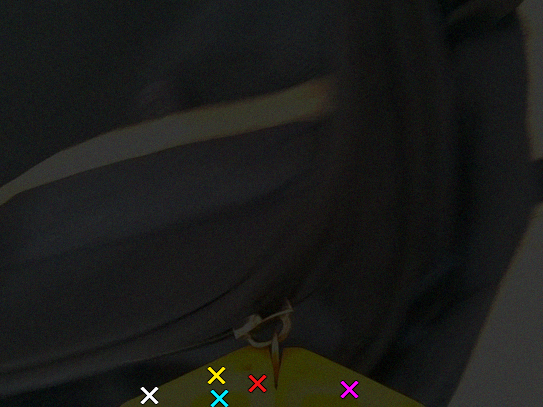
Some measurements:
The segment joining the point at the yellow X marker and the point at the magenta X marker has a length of 25 millimeters.
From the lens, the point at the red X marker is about 72 millimeters away.
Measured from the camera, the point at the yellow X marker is 75 millimeters away.
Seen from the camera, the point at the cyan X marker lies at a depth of 70 millimeters.
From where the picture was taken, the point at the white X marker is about 68 millimeters away.
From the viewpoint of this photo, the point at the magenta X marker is 70 millimeters away.
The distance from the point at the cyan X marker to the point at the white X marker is 12 millimeters.
